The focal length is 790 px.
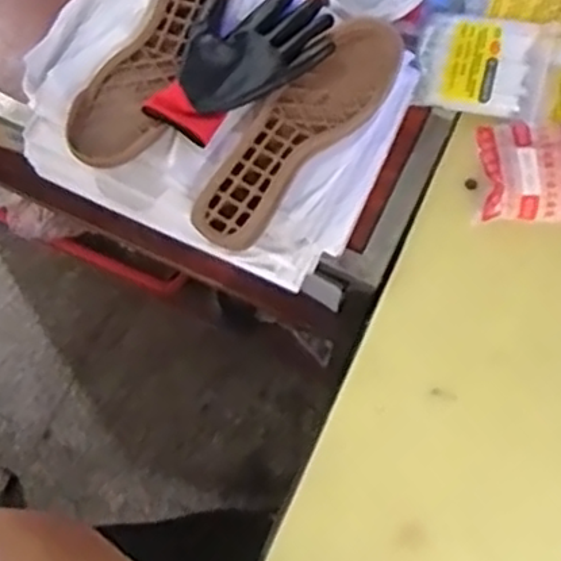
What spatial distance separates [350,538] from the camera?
76.5 centimetres

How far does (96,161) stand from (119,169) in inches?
1.02

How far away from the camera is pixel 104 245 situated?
1407 millimetres

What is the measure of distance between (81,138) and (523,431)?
53.2 cm

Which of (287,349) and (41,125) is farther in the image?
(287,349)

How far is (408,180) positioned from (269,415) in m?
0.81

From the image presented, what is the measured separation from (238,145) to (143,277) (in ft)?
2.16

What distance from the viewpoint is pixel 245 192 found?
0.78 meters

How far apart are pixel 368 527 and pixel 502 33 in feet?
1.75

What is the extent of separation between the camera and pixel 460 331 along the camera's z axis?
806 mm

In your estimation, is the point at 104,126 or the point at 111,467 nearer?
the point at 104,126

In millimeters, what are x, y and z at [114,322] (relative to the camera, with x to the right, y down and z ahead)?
(-329, 83, 1568)

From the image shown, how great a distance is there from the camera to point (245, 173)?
0.79 metres

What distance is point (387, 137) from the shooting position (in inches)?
32.33

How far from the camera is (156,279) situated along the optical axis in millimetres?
1412

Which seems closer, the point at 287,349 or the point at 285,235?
the point at 285,235

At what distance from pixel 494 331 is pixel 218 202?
0.31 metres

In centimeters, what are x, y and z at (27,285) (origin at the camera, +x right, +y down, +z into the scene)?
(-51.1, 1.1, 160.1)

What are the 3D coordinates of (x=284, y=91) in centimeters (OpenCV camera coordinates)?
(0.4, -19.5, 81.0)

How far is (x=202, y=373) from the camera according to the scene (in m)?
1.55

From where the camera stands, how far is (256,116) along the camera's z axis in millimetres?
806
